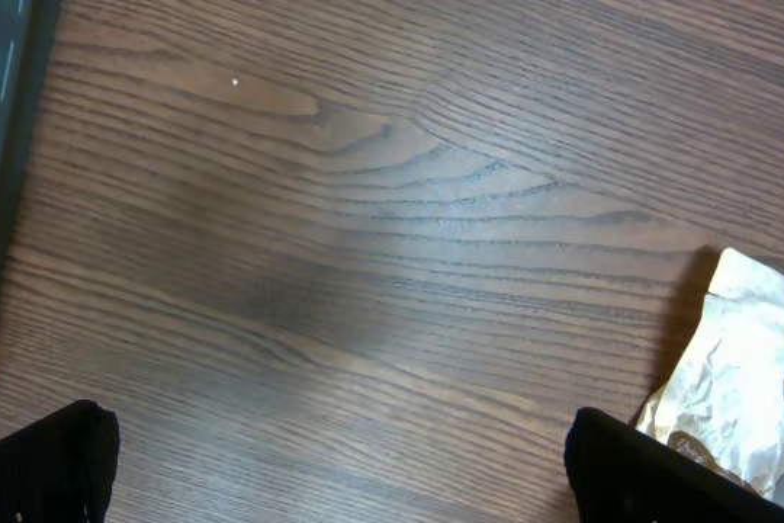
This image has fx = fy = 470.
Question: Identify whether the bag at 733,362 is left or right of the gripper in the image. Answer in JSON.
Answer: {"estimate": "right"}

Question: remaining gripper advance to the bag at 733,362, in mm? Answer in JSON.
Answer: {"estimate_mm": 126}

